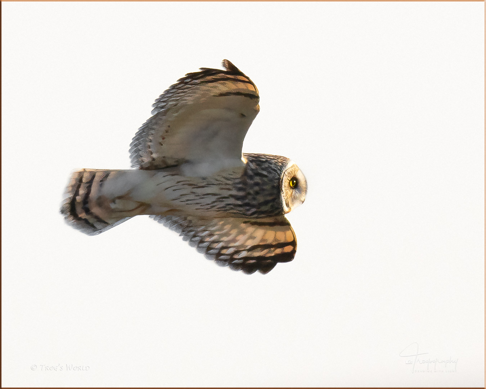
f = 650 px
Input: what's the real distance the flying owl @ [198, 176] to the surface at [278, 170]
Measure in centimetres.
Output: My estimate is 12.3 centimetres.
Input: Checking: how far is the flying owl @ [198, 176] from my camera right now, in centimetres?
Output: 100.6 centimetres from the camera.
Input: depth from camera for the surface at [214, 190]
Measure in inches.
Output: 39.7 inches from the camera.
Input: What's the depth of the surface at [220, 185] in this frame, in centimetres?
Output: Roughly 100.4 centimetres.
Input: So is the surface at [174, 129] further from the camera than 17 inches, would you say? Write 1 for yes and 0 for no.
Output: 1
